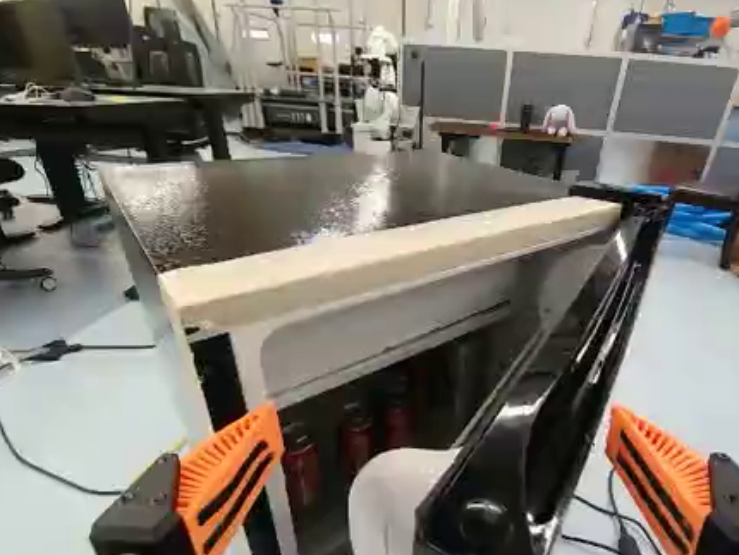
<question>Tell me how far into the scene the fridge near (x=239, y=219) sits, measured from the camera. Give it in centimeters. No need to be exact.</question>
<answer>Close to 35 cm.</answer>
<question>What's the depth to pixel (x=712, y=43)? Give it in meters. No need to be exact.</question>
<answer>It's roughly 2.98 m from the lens.</answer>
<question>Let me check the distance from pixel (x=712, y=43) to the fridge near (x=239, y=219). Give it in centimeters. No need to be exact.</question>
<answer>424 cm</answer>
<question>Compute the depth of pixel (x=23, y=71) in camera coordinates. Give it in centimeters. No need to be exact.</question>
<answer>Depth: 192 cm.</answer>
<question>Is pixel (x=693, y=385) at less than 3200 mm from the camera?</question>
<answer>yes</answer>
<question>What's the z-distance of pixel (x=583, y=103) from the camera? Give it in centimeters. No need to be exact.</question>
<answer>Roughly 315 cm from the viewpoint.</answer>
